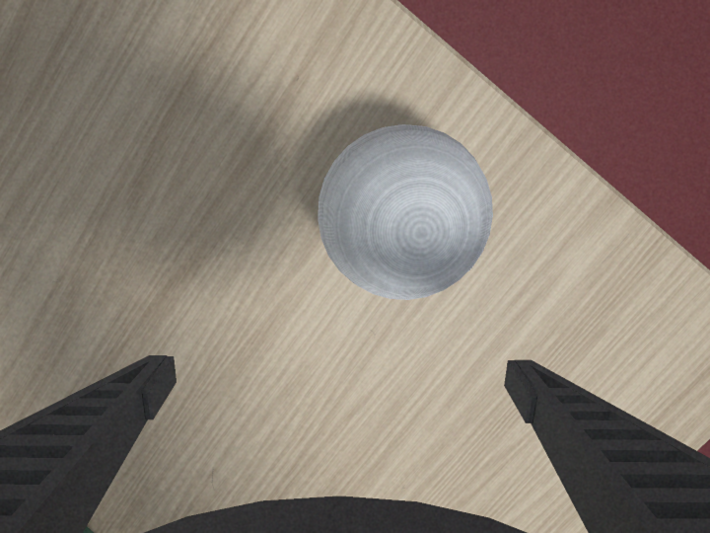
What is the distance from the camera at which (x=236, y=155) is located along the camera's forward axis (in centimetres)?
17.5

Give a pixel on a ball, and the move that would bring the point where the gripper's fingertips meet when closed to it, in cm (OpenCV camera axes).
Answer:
[404, 211], offset (1.7, -4.1, 0.8)

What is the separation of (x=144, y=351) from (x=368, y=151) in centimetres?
12.7

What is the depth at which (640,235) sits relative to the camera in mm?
196

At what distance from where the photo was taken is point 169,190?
176 mm

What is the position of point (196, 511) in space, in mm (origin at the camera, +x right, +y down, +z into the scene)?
(-73, 114, 219)

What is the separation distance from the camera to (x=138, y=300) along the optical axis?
188 mm

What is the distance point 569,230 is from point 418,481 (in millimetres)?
133

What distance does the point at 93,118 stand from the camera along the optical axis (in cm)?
16.7

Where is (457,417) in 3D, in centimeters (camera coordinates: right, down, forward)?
(4.6, 6.8, 21.5)

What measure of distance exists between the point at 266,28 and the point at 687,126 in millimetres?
1030

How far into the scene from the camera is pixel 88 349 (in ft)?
0.63

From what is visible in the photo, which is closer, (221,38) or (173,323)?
(221,38)

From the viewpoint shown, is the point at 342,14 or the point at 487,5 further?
the point at 487,5

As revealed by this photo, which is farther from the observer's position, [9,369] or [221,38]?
[9,369]

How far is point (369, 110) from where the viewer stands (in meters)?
0.17

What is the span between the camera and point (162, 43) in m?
0.16

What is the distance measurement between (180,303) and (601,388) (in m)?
0.19
